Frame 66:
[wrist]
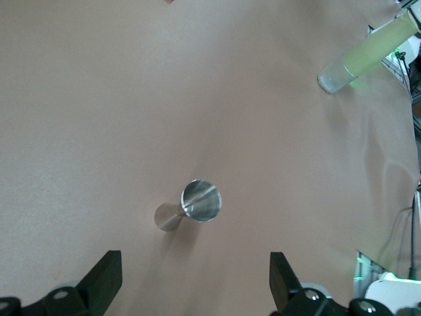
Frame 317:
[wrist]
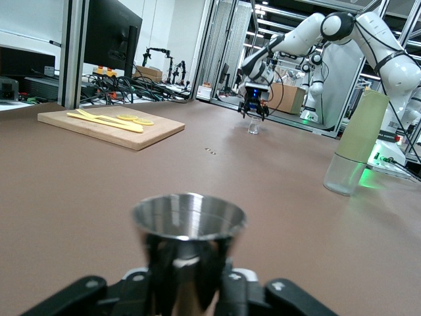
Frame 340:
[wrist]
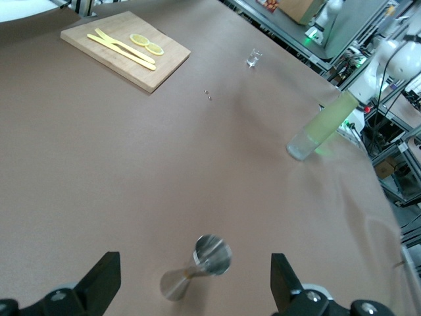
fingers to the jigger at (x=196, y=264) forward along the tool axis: 0.112 metres
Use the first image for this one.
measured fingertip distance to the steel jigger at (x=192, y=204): 0.115 metres
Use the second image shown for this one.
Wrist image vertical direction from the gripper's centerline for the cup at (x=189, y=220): up
